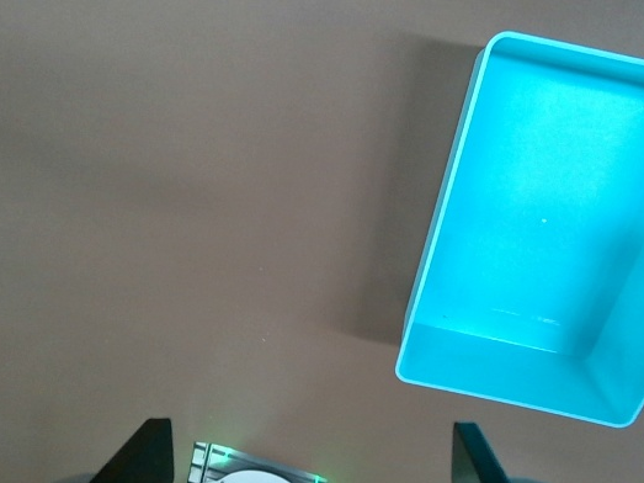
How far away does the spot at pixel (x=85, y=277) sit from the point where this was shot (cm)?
60.0 cm.
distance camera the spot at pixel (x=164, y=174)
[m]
0.534 m.
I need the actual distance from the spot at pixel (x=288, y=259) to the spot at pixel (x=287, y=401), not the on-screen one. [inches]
8.0 in.
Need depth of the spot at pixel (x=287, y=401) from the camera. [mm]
624 mm.
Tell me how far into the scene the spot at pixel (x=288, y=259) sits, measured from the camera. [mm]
549 mm.
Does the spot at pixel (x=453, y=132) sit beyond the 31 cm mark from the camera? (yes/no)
Yes.
